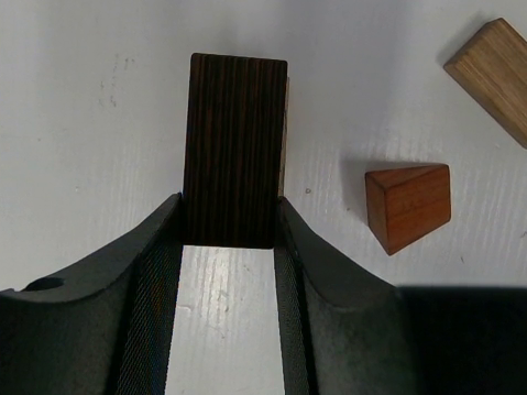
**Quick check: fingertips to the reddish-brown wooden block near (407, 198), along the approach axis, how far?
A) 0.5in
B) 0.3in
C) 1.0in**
C

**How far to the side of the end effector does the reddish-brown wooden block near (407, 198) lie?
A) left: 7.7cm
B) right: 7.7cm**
B

